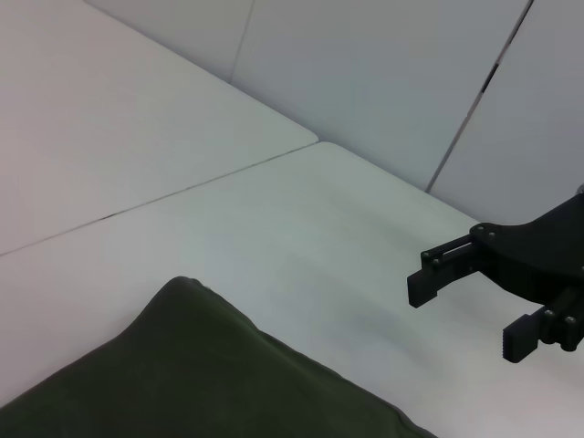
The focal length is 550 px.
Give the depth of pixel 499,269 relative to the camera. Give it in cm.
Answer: 35.5 cm.
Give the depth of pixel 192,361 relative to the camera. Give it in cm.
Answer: 37.6 cm.
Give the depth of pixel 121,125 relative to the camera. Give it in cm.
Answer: 64.8 cm.
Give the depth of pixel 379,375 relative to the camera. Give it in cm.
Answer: 43.5 cm.
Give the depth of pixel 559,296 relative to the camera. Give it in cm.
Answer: 32.7 cm.
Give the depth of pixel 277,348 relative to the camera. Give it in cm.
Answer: 42.0 cm.
